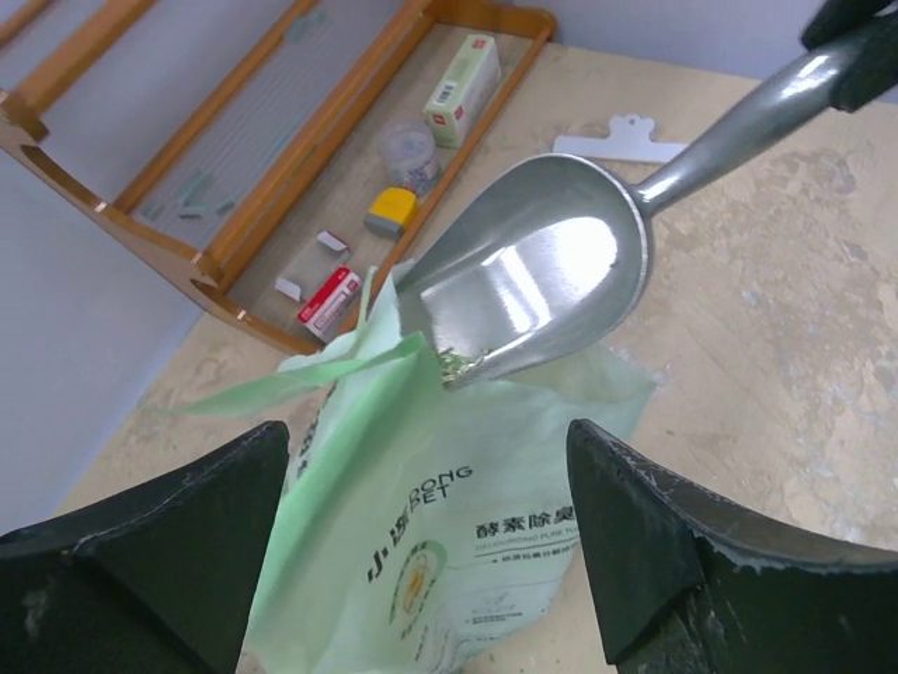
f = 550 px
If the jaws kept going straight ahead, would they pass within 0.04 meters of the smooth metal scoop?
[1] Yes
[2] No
2
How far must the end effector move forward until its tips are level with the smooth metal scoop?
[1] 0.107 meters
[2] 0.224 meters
1
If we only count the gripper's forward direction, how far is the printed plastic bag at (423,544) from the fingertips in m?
0.019 meters.
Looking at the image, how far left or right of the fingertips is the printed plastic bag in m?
Left: 0.007 meters.
